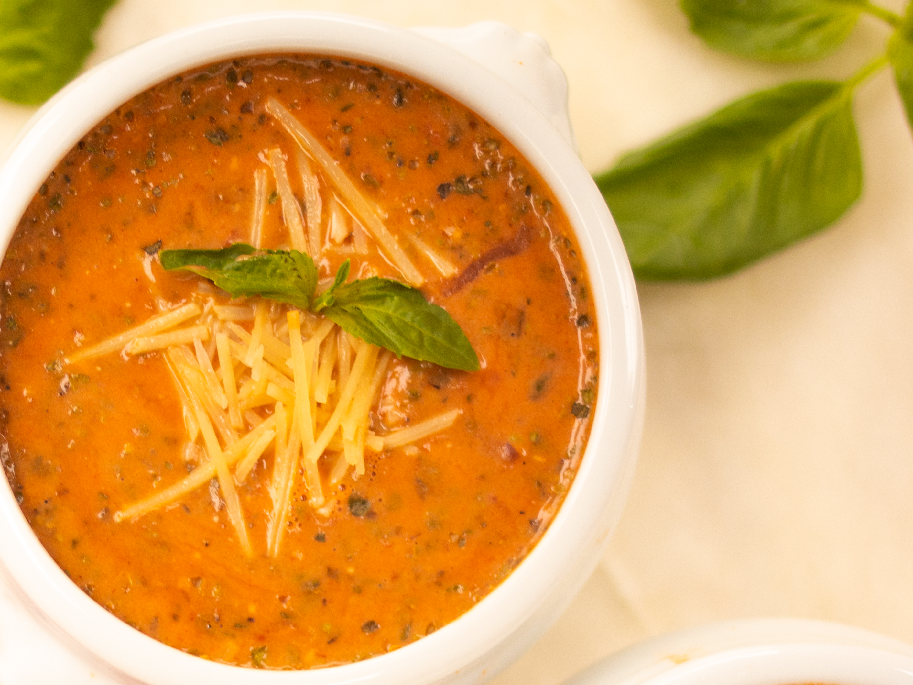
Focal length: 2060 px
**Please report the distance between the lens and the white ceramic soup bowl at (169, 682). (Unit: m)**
It's roughly 0.367m from the lens.

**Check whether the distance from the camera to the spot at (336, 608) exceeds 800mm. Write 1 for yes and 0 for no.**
0

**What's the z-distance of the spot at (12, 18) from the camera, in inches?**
Depth: 17.5in.

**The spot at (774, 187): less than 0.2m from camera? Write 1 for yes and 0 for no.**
0

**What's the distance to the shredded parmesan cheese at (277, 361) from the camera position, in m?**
About 0.370m from the camera.

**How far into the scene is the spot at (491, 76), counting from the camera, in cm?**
38.2cm from the camera.

